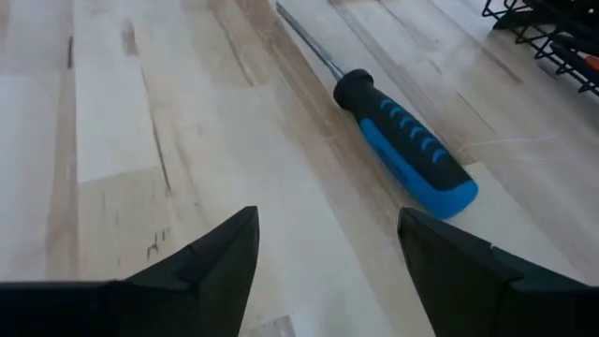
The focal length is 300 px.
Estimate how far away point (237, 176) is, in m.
0.188
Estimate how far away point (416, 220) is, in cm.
9.2
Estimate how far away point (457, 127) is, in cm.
25.0
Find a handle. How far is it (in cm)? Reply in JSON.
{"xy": [412, 150], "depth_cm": 18.2}
